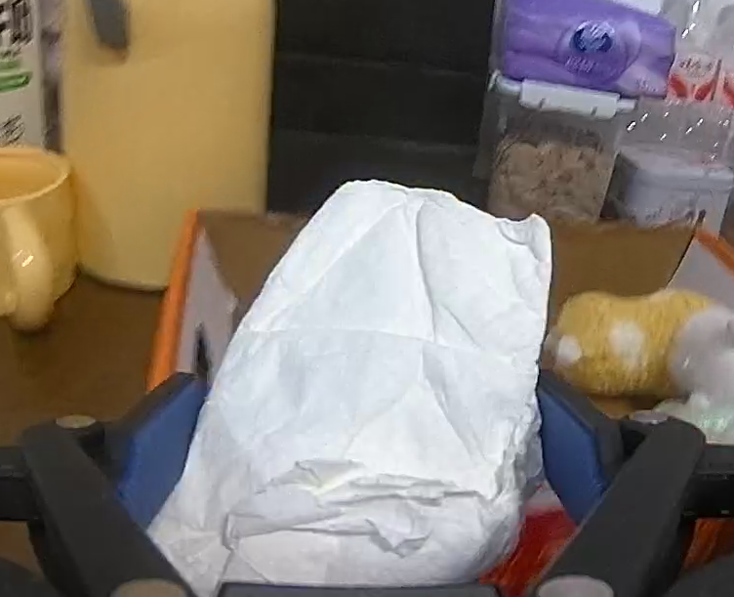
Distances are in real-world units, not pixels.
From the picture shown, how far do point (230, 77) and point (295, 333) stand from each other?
1.040 feet

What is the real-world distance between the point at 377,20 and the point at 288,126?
11.0 centimetres

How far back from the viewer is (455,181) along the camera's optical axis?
584mm

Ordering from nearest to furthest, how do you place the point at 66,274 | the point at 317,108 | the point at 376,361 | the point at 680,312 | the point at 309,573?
the point at 309,573
the point at 376,361
the point at 680,312
the point at 66,274
the point at 317,108

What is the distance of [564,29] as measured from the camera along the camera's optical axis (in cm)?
51.2

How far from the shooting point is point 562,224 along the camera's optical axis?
1.432ft

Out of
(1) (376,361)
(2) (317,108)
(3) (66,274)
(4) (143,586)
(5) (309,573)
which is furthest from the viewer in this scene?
(2) (317,108)

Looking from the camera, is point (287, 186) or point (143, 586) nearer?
point (143, 586)

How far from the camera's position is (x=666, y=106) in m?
0.634

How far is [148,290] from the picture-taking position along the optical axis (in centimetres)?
45.3

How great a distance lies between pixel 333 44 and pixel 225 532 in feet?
1.567

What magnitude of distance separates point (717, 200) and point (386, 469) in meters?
0.585

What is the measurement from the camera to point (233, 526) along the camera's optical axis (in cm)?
11.8

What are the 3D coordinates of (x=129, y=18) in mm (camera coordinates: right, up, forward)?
(-131, 150, 362)

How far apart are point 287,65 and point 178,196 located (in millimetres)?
169

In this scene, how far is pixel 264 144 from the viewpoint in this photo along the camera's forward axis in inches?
18.71

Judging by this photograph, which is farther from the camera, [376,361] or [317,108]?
[317,108]

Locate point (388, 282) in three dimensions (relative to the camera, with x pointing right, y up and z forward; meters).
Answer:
(0.004, 0.003, 0.145)

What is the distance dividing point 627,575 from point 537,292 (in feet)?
0.283

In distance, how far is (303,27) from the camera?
0.528 metres

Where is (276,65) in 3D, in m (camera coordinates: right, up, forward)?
(-0.070, 0.179, 0.540)

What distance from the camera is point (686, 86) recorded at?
62.7cm
